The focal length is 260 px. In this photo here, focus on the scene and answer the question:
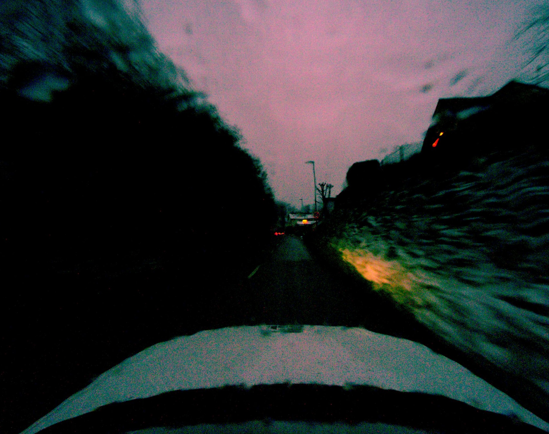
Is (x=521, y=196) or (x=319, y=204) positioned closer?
(x=521, y=196)

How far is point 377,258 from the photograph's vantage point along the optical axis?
6.20 m

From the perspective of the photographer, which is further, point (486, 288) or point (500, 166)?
point (500, 166)

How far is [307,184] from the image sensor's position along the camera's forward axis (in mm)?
23500

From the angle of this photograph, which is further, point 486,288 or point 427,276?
point 427,276

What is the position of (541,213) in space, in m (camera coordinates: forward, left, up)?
(3.42, -3.70, 0.05)

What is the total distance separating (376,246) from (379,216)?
2.15 metres

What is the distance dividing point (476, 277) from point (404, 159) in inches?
274

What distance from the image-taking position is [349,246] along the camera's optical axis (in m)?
8.67

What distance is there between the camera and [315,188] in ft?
77.2

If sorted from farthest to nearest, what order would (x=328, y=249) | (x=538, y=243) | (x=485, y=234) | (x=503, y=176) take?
(x=328, y=249) > (x=503, y=176) > (x=485, y=234) > (x=538, y=243)

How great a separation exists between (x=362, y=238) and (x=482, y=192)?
376 centimetres

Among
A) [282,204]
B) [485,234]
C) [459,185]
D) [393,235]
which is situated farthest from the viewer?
[282,204]

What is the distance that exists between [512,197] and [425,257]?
1630mm

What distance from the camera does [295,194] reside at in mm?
23847

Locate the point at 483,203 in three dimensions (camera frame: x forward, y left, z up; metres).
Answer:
(4.57, -3.84, 0.24)

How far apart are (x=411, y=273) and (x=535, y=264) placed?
6.09 feet

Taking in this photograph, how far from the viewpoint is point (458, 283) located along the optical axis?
3599 millimetres

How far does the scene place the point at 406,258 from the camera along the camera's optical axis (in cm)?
524

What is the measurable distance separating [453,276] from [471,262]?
326mm

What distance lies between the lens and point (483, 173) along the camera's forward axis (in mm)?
5167

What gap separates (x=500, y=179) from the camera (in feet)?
15.2

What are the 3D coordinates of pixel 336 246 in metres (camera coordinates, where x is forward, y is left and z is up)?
(10.02, -2.52, -1.14)
